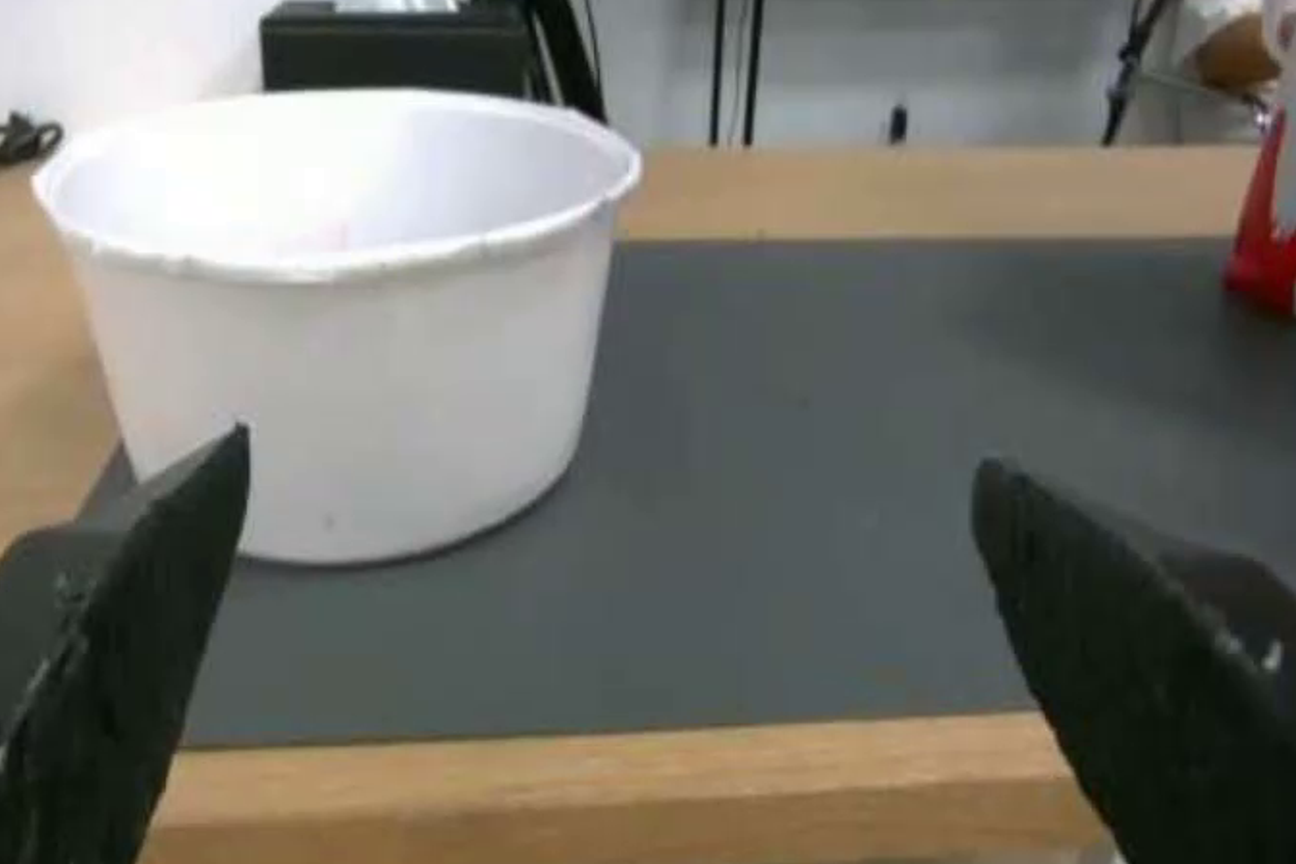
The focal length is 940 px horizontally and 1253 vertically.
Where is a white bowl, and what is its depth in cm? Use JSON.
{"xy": [404, 278], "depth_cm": 29.5}
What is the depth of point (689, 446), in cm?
41.1
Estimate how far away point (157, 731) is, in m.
0.103
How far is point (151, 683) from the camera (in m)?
0.102
